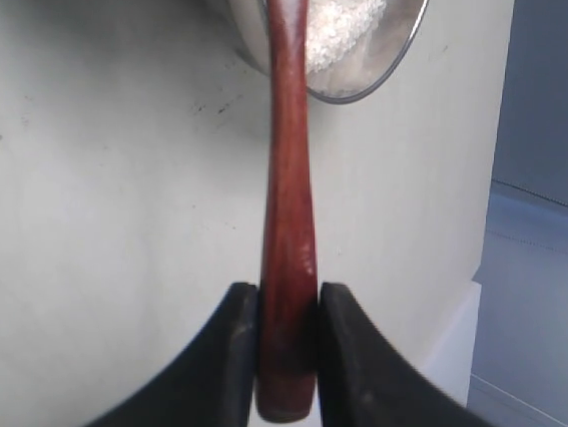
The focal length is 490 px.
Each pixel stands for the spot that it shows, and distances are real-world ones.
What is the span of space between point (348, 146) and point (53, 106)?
22.3 cm

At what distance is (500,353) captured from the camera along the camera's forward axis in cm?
131.0

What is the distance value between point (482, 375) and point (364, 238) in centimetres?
117.3

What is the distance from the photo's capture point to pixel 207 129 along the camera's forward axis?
0.25 m

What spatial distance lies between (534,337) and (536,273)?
0.21 meters

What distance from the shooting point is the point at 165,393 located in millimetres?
73

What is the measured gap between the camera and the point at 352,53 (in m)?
0.25

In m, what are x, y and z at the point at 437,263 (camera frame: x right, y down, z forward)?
(0.192, 0.062, 0.623)

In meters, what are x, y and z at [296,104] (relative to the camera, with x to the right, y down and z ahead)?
(0.003, -0.025, 0.111)

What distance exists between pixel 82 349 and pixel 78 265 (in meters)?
0.04

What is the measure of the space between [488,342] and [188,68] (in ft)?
4.23

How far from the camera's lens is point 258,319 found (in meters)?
0.11

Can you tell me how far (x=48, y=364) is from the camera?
224 millimetres

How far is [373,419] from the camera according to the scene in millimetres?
67

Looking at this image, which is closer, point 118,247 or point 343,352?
point 343,352

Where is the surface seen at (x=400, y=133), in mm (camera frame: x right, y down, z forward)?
(101, -69, 424)

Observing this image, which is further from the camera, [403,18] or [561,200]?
[561,200]

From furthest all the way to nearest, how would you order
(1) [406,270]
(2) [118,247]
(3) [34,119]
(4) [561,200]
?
1. (4) [561,200]
2. (1) [406,270]
3. (2) [118,247]
4. (3) [34,119]

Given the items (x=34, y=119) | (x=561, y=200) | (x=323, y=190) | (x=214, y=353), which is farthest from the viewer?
(x=561, y=200)

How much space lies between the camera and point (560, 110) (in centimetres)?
87.9

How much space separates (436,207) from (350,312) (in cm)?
48.4

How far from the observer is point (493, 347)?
1.31m
